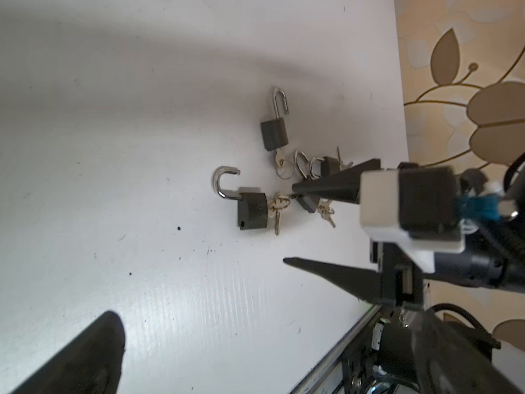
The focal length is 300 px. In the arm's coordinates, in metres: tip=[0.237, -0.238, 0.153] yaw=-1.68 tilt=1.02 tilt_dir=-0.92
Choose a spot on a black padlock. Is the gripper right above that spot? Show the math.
Black padlock: pixel (275, 139)
Spot straight below the gripper: (92, 275)
Gap right in the picture ~ 0.156 m
Gap up in the picture ~ 0.105 m
Picture right, in the arm's axes = (cos(yaw), sin(yaw)) = (cos(-1.68), sin(-1.68)) = (-0.109, -0.994)
Picture up, in the arm's axes = (-sin(yaw), cos(yaw)) = (0.994, -0.109)
Move = gap right * picture right + gap up * picture up = 0.156 * (-0.109, -0.994) + 0.105 * (0.994, -0.109) = (0.087, -0.167) m
New position = tip + move = (0.237, -0.238) + (0.087, -0.167) = (0.324, -0.405) m
Length of the move = sqrt(0.087**2 + (-0.167)**2) = 0.188 m
Lined up (within 0.02 m)? 0.188 >= 0.02, so no
